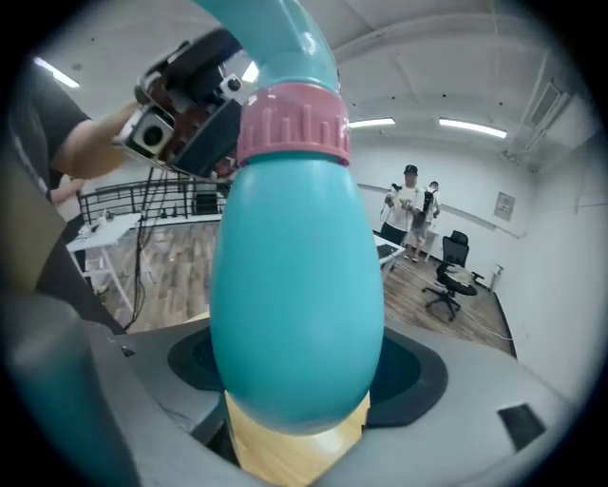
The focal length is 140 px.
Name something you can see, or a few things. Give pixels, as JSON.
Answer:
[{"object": "teal spray bottle", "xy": [291, 276]}]

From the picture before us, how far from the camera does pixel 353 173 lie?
5.280 metres

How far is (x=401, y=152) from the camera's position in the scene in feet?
11.943

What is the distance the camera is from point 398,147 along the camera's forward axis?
3661 mm

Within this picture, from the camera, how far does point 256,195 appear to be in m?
0.105
